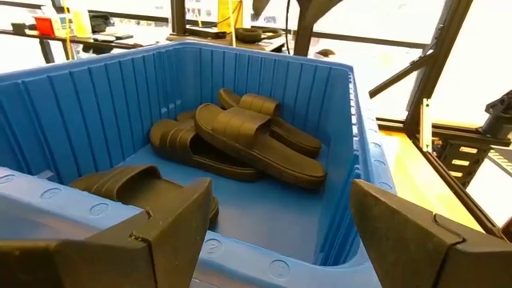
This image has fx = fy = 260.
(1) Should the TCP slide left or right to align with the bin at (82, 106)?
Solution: left
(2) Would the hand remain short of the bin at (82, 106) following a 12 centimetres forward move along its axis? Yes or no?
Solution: yes
